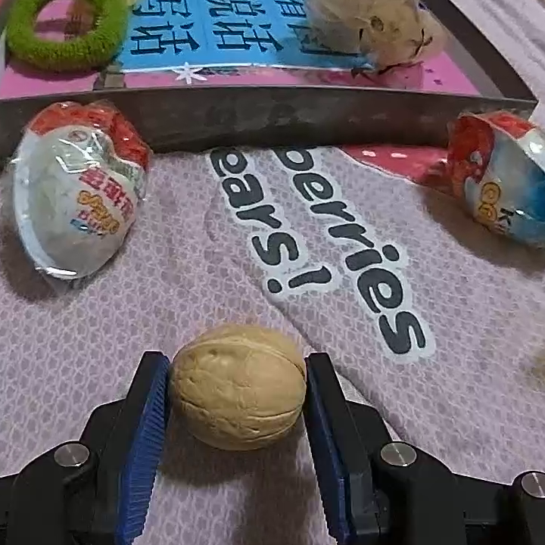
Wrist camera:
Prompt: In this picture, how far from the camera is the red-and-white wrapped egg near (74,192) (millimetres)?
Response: 139 millimetres.

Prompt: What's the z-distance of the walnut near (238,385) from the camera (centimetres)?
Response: 10.1 centimetres.

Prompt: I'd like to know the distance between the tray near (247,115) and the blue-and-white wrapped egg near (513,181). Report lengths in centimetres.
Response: 11.7 centimetres.

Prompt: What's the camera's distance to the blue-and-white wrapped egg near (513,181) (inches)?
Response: 6.4 inches.

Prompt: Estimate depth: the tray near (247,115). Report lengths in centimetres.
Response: 20.2 centimetres.

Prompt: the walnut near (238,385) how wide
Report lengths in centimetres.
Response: 3.2 centimetres.

